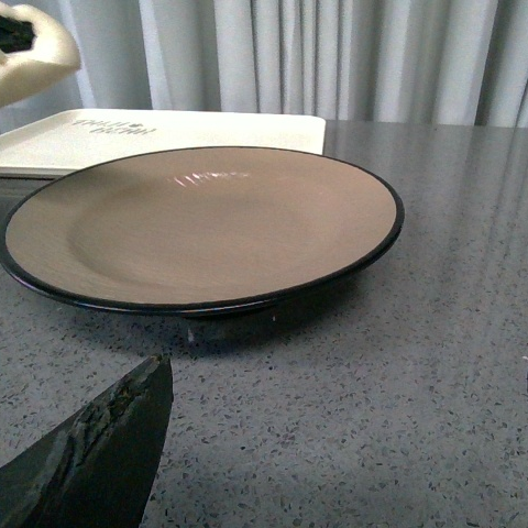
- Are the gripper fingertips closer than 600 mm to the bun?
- yes
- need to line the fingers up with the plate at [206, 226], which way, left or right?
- left
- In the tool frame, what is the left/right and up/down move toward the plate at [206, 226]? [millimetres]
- 75 mm left; 52 mm down
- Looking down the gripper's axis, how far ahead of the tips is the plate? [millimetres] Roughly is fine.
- 193 mm
